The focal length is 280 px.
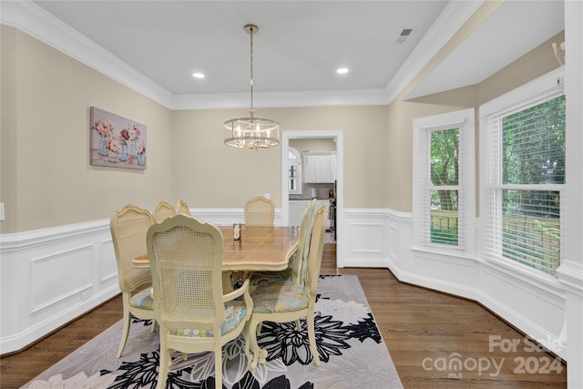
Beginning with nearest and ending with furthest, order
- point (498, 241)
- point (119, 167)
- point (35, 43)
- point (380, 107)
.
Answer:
point (35, 43)
point (498, 241)
point (119, 167)
point (380, 107)

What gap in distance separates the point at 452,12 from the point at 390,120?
2.00 m

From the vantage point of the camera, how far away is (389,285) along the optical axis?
11.8ft

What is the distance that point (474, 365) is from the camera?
200cm

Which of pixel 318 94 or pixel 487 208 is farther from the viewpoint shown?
pixel 318 94

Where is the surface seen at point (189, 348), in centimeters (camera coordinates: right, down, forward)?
(-58, 88, 161)

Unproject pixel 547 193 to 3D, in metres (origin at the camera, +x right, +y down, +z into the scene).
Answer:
(2.07, -0.01, 2.28)

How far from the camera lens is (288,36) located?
9.02ft

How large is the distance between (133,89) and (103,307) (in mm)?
2631

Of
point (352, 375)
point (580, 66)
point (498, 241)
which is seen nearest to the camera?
point (580, 66)

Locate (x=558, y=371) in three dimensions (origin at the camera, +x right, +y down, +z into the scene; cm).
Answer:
(184, 122, 194)

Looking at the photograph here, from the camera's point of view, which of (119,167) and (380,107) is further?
(380,107)

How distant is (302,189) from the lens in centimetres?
796

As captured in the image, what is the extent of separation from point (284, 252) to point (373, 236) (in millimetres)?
2673

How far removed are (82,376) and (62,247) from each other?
4.05 feet

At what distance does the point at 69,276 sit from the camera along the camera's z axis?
2.67 m

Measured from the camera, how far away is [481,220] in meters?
3.03

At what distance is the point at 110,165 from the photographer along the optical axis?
10.5 ft

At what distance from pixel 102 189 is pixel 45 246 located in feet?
2.83

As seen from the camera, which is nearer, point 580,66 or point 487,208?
point 580,66

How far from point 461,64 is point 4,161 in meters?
3.95

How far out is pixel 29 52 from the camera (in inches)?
90.7

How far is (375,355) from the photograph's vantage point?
6.88 feet
